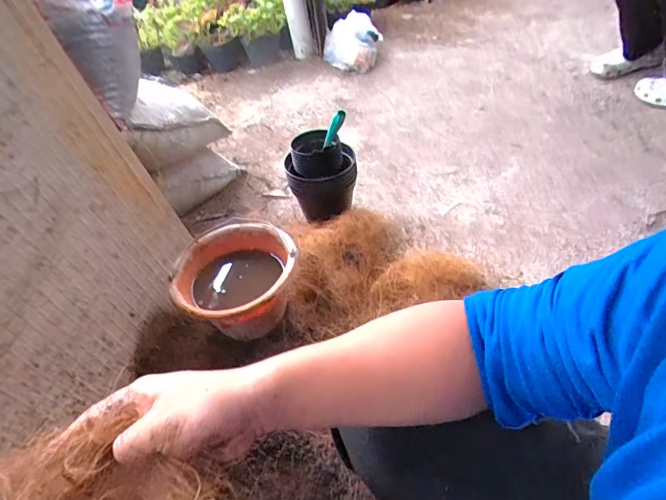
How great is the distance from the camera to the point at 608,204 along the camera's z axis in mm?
1053

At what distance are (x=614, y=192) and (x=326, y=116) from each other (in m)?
0.926

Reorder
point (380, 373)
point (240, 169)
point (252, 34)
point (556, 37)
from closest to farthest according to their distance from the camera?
point (380, 373) → point (240, 169) → point (556, 37) → point (252, 34)

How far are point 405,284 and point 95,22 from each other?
850 mm

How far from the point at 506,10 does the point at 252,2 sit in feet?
4.120

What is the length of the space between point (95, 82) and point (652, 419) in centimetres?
100.2

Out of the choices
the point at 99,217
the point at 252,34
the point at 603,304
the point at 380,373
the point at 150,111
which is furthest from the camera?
the point at 252,34

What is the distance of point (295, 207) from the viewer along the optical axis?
3.977 feet

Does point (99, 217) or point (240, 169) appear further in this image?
point (240, 169)

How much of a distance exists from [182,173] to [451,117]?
0.859m

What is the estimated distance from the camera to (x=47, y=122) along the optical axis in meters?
0.740

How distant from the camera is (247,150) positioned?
4.818 ft

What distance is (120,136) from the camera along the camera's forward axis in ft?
2.979

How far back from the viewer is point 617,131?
1.219m

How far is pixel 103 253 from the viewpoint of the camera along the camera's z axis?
2.727 feet

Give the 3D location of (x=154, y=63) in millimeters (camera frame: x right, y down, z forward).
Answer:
(-797, -834, 1959)

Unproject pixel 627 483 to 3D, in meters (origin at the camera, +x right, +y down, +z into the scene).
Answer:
(0.166, 0.131, 0.247)

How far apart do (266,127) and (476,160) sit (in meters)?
0.753

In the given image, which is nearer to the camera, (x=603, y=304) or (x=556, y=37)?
(x=603, y=304)

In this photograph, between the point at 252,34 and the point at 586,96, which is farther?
the point at 252,34

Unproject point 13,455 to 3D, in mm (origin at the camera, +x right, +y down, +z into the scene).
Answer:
(-473, 304, 650)

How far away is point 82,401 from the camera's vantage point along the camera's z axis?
76.6 centimetres

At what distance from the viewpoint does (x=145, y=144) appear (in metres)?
1.017
